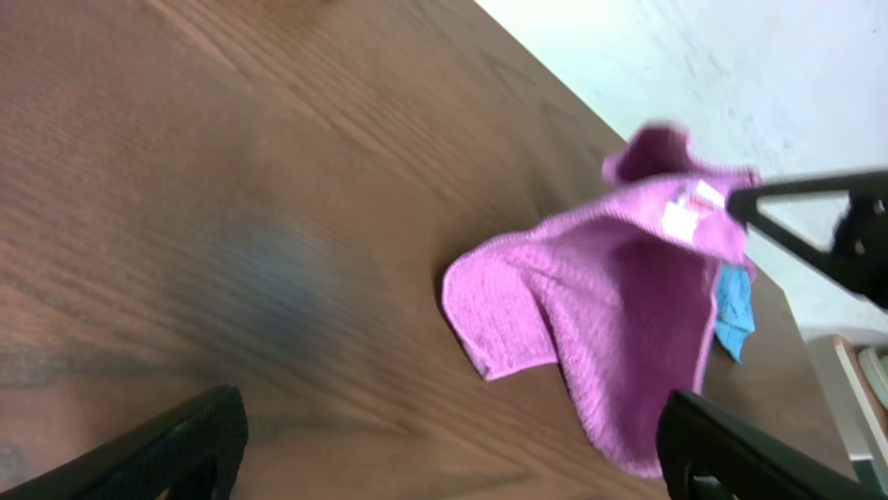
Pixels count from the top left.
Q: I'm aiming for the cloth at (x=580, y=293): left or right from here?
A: Right.
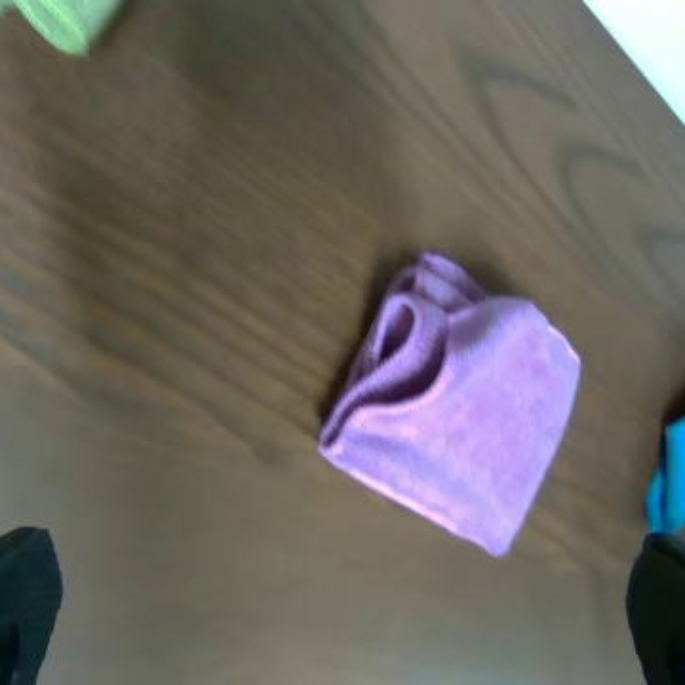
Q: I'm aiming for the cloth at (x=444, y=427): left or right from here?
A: Right.
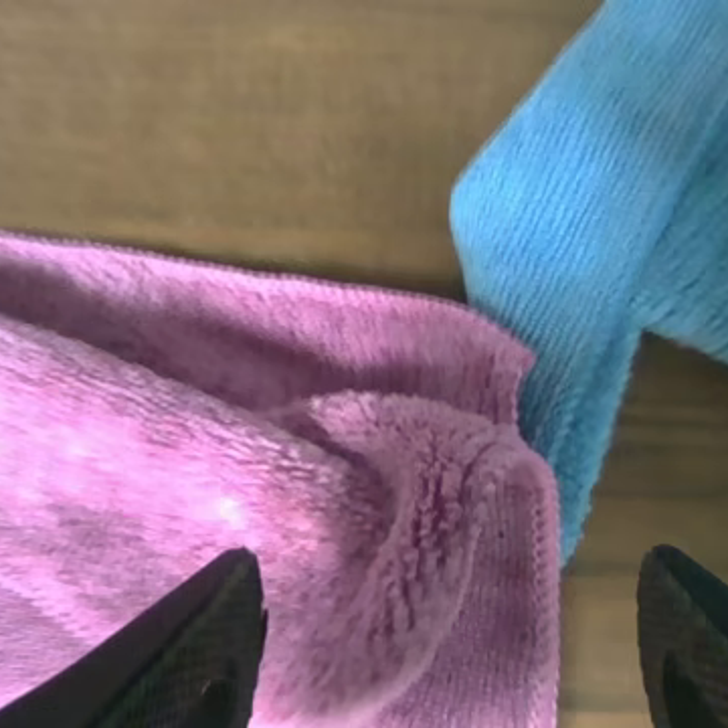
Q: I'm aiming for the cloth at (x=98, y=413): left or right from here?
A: Left.
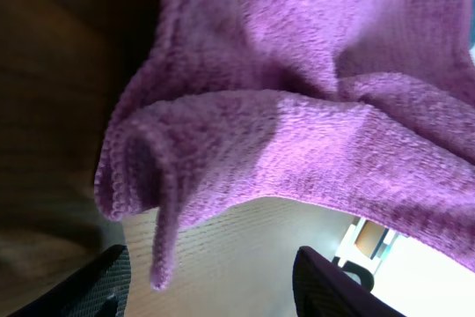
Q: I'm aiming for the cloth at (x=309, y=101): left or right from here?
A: Right.
